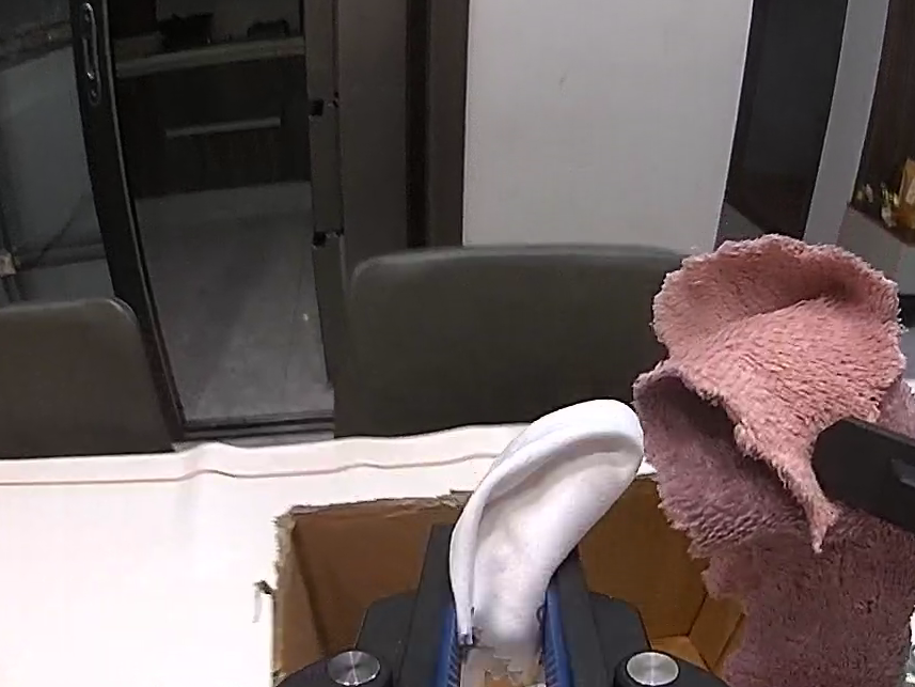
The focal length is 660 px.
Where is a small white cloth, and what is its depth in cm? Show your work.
Position in the image: (552, 483)
Opposite edges: (476, 489), (578, 542)
Apparent size = sqrt((578 - 476)**2 + (542 - 489)**2) = 115 px
Physical size ~ 1.8 cm
Distance from the camera = focal length * physical size / apparent size = 660 * 1.8 / 115 = 10.3 cm
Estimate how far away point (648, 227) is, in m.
1.406
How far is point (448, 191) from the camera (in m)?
1.276
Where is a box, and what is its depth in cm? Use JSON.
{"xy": [338, 556], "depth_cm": 29.0}
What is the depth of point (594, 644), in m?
0.082
